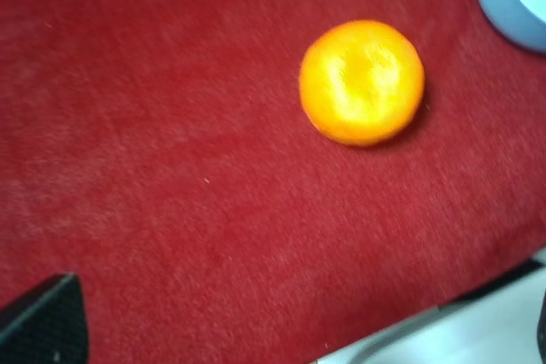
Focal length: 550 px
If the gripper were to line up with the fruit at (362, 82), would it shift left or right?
right

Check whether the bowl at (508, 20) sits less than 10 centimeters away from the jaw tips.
no

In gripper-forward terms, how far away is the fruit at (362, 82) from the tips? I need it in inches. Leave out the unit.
7.9

